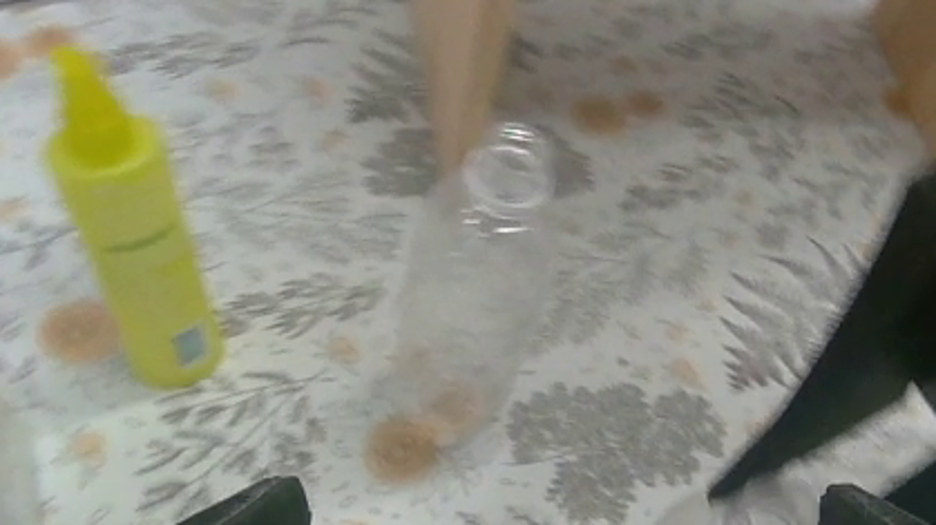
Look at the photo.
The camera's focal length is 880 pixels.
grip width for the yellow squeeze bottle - 0.039 meters
